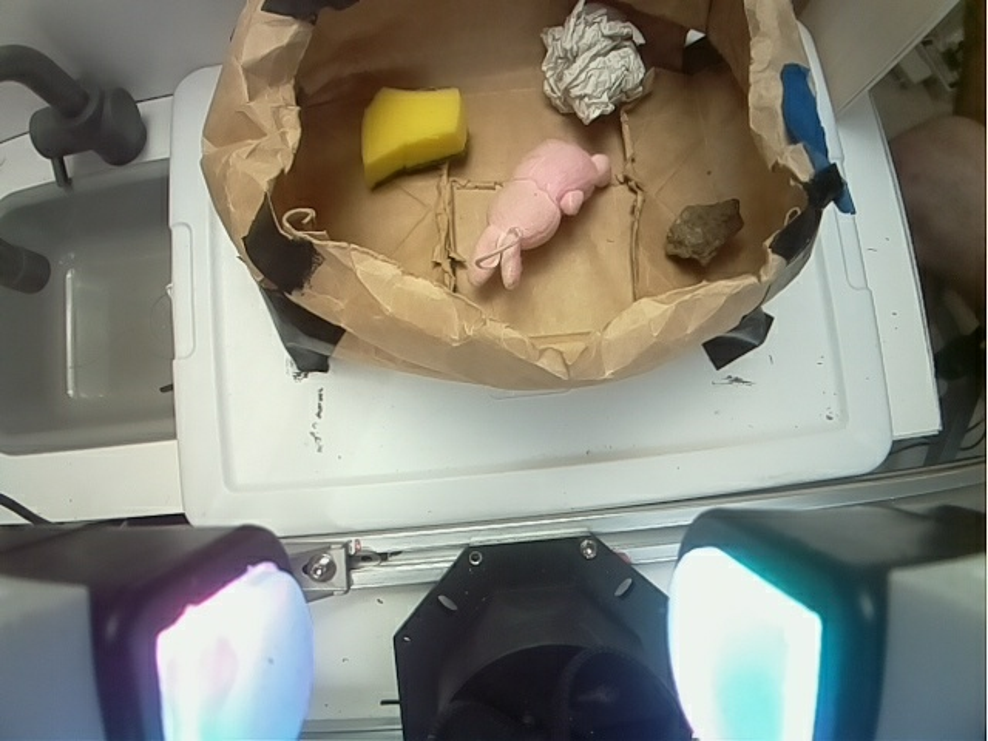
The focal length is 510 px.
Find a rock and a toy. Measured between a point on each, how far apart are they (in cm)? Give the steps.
Rock: pixel (704, 230), depth: about 26.6 cm
Toy: pixel (541, 199), depth: about 25.3 cm
Difference in the image plane: about 9.0 cm
Depth difference = 26.6 - 25.3 = 1.3 cm
Total distance = sqrt(difference in the image plane^2 + depth difference^2) = sqrt(9.0^2 + 1.3^2) = 9.1 cm
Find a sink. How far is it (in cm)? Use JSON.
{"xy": [76, 309], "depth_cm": 33.0}
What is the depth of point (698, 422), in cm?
28.4
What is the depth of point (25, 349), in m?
0.33
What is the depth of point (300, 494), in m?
0.28
